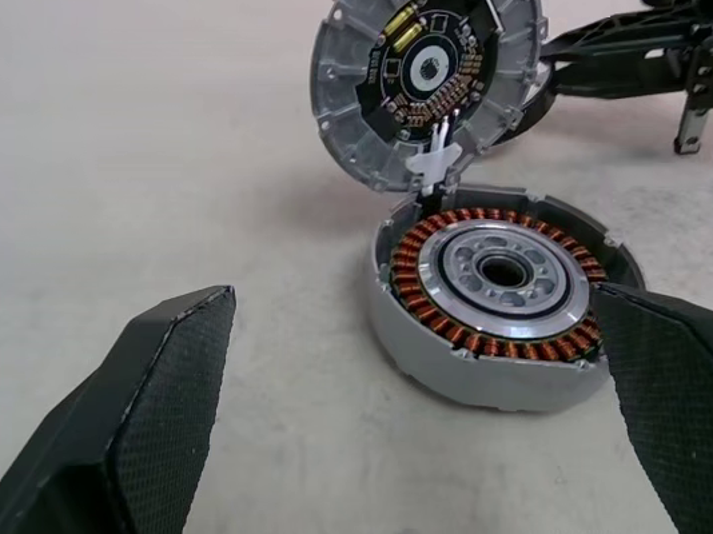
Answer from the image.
Guess how far the spot at pixel column 500, row 523 is from the lens. Report lengths in mm. Answer: approximately 128 mm
Which is at less depth: the spot at pixel column 485, row 457 or the spot at pixel column 614, row 48? Answer: the spot at pixel column 485, row 457
How far away from the viewer does the spot at pixel column 391, row 176 sit, in mm? Answer: approximately 181 mm
Am I right that the spot at pixel column 612, row 240 is closer to the camera than the spot at pixel column 476, row 519, or not? Return a boolean. Answer: false
How far back from the lens is the spot at pixel column 302, row 267, in mm? Answer: approximately 189 mm
